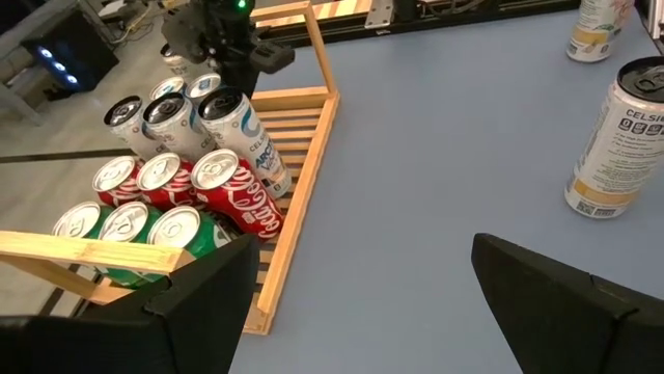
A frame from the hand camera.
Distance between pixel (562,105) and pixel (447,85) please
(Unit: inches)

6.3 in

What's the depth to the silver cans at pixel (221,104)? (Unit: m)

0.354 m.

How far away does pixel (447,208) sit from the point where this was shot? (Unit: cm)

Roughly 39.4 cm.

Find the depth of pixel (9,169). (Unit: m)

Maybe 2.315 m.

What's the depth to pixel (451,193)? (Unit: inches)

Maybe 16.0 in.

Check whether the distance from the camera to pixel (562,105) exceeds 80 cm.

No.

